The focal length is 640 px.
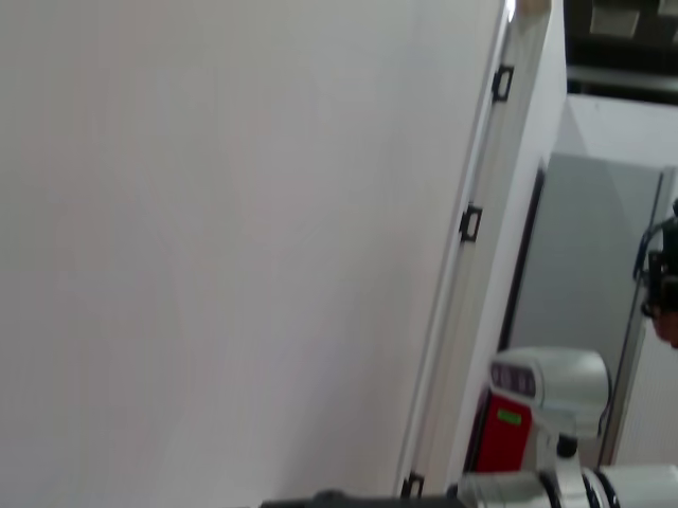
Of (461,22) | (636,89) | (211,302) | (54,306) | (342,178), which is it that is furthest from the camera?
(636,89)

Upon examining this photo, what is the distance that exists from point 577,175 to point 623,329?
0.527 metres

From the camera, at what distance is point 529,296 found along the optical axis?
85.71 inches

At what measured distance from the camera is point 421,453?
1.602 metres

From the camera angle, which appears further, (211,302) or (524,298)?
(524,298)

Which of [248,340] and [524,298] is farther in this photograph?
[524,298]

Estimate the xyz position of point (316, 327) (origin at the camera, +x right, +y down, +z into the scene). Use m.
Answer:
(-0.021, 0.083, 0.752)

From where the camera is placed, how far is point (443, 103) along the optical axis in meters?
1.018

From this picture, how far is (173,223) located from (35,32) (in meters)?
0.166

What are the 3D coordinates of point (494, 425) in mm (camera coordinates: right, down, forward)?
(494, 526, 2006)

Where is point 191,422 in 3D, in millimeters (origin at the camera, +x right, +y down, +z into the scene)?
(-119, 139, 541)

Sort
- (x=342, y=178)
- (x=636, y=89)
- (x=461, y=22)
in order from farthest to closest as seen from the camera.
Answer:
(x=636, y=89), (x=461, y=22), (x=342, y=178)

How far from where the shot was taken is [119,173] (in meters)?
0.401

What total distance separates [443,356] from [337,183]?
3.328 ft

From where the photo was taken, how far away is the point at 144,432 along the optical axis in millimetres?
480

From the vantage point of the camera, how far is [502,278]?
1.859 meters

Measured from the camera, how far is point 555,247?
2166mm

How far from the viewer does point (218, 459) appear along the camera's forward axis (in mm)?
596

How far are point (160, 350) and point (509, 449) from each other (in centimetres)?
172.7

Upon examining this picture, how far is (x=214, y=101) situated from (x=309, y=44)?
0.492 ft

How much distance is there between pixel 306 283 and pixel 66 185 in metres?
0.358

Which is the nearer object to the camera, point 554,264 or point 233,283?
point 233,283

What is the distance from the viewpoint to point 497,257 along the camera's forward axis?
1680 millimetres
